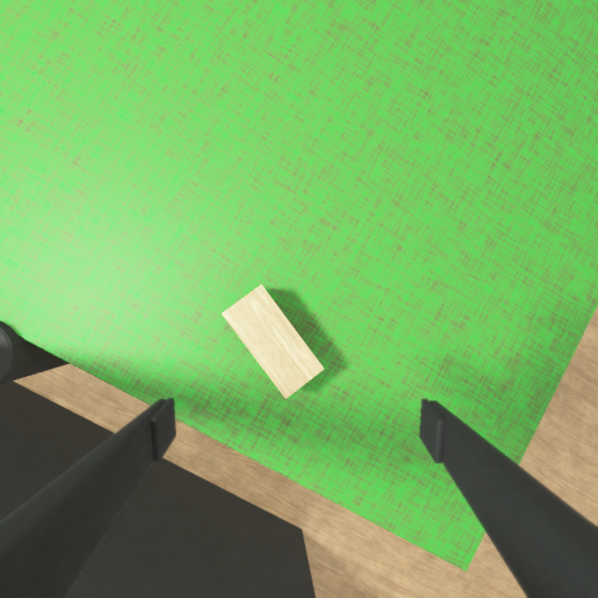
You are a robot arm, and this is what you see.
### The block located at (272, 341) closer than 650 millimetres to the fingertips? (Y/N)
Y.

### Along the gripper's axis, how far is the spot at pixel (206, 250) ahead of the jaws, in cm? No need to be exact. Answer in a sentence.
In the gripper's forward direction, the gap from the tips to the spot at pixel (206, 250) measures 37 centimetres.

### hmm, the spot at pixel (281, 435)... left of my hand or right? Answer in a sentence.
Relative to my fingers, the spot at pixel (281, 435) is on my left.

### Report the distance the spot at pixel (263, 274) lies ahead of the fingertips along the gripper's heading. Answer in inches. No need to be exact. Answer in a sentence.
Along the tool axis, the spot at pixel (263, 274) sits beyond the tool tip by 15 inches.

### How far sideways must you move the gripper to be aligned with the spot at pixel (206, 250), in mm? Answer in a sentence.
The off-center distance of the spot at pixel (206, 250) from the gripper centerline is 126 millimetres to the left.

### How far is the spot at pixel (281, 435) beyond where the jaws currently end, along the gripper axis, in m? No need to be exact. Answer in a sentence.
The axial distance from the jaws to the spot at pixel (281, 435) is 0.34 metres.

